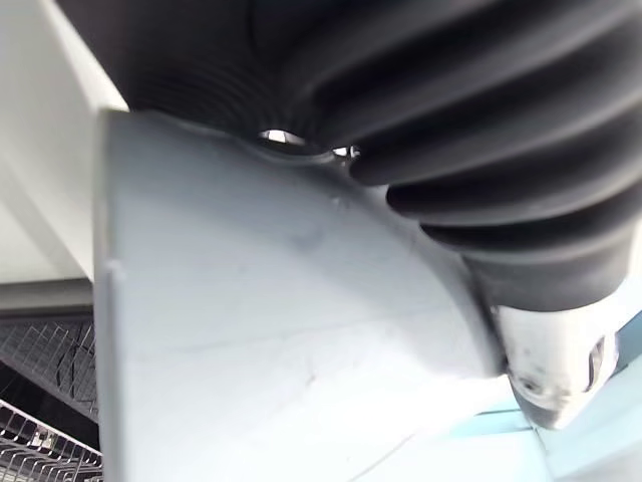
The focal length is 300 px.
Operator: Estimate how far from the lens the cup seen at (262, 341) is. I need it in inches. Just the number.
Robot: 2.7
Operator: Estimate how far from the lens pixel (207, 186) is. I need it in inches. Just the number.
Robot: 2.6
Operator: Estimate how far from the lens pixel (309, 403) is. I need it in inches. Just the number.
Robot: 2.9
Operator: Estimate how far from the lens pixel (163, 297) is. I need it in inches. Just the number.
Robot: 2.4
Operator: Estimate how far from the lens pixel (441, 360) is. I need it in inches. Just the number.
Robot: 3.4
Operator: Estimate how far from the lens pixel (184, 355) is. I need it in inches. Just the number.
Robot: 2.5
